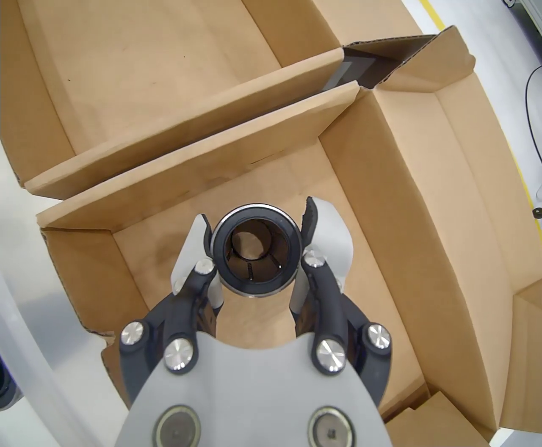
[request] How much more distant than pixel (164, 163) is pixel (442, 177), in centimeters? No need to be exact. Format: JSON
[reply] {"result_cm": 5}
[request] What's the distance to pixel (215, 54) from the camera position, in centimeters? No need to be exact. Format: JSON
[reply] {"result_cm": 18}
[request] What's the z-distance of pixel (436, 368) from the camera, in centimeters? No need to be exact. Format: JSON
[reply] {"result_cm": 18}
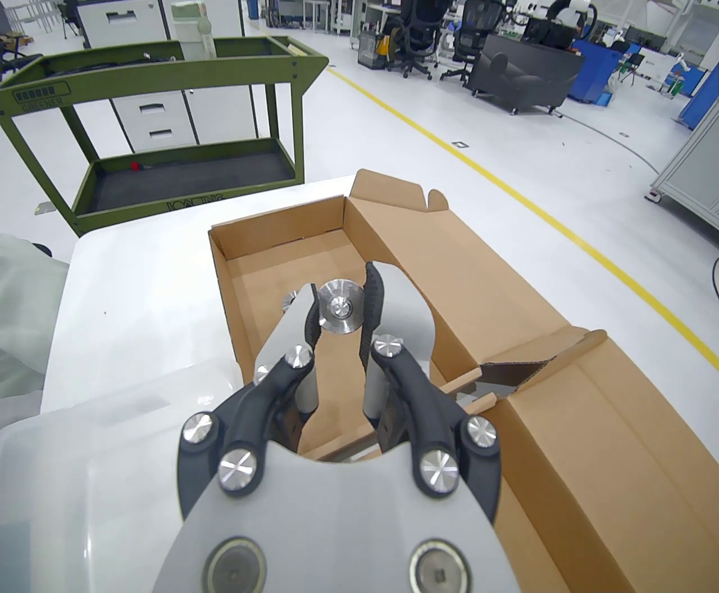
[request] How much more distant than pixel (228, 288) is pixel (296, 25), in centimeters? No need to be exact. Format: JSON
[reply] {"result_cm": 439}
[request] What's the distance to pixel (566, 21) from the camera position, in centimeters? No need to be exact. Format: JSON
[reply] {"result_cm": 241}
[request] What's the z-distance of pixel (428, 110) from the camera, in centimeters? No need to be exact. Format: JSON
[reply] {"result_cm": 270}
